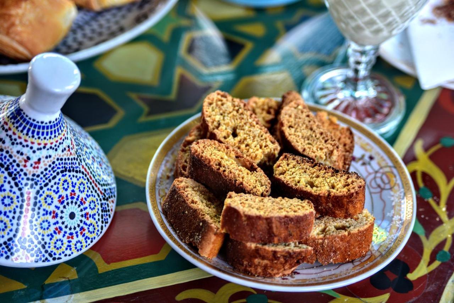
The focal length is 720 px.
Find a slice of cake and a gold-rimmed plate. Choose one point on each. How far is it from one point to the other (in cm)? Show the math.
Slice of cake: pixel (266, 219), depth ≈ 43.2 cm
Gold-rimmed plate: pixel (315, 275), depth ≈ 44.4 cm
Gap in the image plane ≈ 4.7 cm
Depth gap = 44.4 − 43.2 = 1.2 cm
Straight-line distance = √(gap in the image plane² + depth gap²) = √(4.7² + 1.2²) = 4.9 cm
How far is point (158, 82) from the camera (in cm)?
61.6
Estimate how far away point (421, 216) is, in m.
0.515
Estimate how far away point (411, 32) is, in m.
0.629
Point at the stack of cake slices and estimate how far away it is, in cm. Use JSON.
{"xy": [269, 187], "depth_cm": 46.5}
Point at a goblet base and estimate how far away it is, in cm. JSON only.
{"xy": [356, 97], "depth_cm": 60.6}
